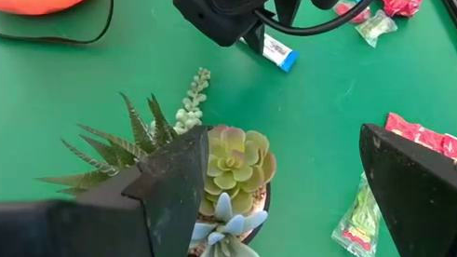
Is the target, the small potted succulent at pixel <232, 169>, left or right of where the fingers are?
left
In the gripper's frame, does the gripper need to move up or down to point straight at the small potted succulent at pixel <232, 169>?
down
